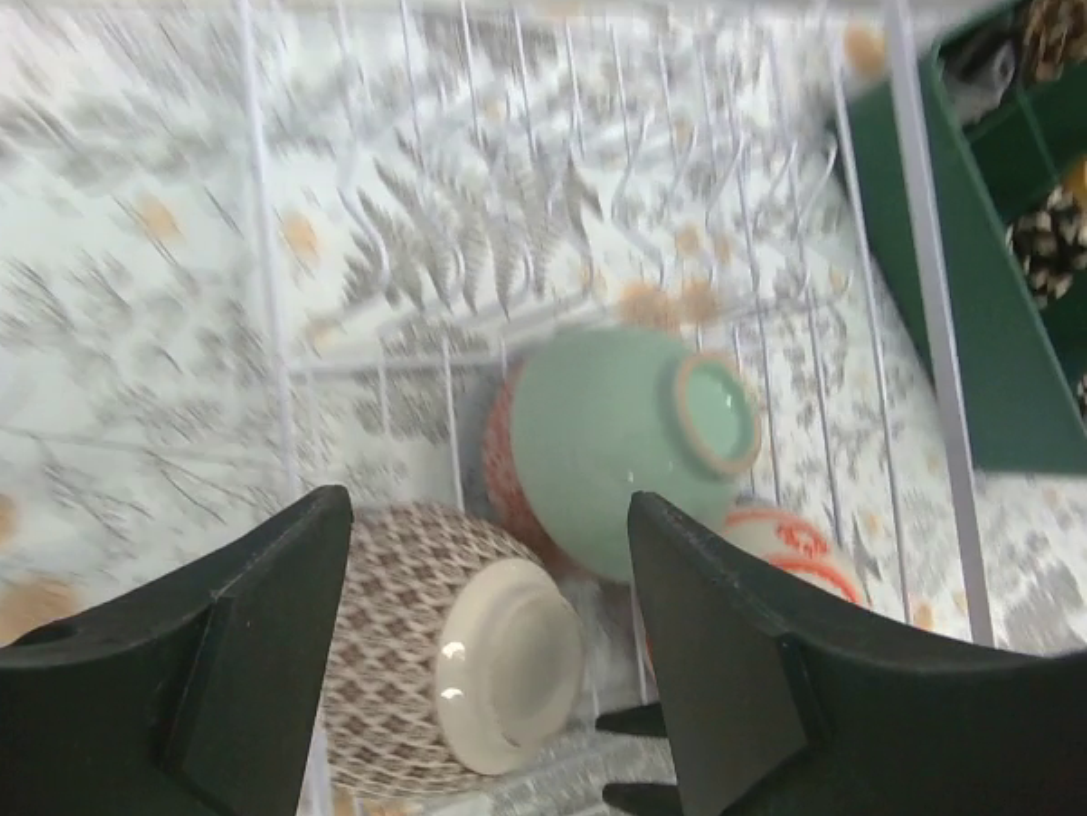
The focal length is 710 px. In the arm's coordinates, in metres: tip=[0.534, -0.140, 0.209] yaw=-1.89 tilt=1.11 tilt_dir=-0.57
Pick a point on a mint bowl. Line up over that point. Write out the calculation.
Mint bowl: at (624, 444)
Going straight down, the gripper lands at: (310, 526)
Gap right in the picture ≈ 0.102 m
Gap up in the picture ≈ 0.030 m
Picture right, in the arm's axes = (cos(yaw), sin(yaw)) = (cos(-1.89), sin(-1.89)) = (-0.314, -0.949)
Picture up, in the arm's axes = (-sin(yaw), cos(yaw)) = (0.949, -0.314)
Move = gap right · picture right + gap up · picture up = 0.102 · (-0.314, -0.949) + 0.030 · (0.949, -0.314) = (-0.004, -0.106) m
Goal = tip + move = (0.534, -0.140) + (-0.004, -0.106) = (0.530, -0.246) m
Distance to move = √((-0.004)² + (-0.106)²) = 0.106 m
Lined up to begin with (within 0.02 m)? 0.106 ≥ 0.02, so no
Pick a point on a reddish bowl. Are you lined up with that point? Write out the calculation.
Reddish bowl: at (505, 467)
Going straight down, the gripper lands at: (310, 526)
Gap right in the picture ≈ 0.073 m
Gap up in the picture ≈ 0.024 m
Picture right, in the arm's axes = (cos(yaw), sin(yaw)) = (cos(-1.89), sin(-1.89)) = (-0.314, -0.949)
Picture up, in the arm's axes = (-sin(yaw), cos(yaw)) = (0.949, -0.314)
Move = gap right · picture right + gap up · picture up = 0.073 · (-0.314, -0.949) + 0.024 · (0.949, -0.314) = (0.000, -0.077) m
Goal = tip + move = (0.534, -0.140) + (0.000, -0.077) = (0.534, -0.217) m
Distance to move = √(0.000² + (-0.077)²) = 0.077 m
Lined up (within 0.02 m)? 0.077 ≥ 0.02, so no
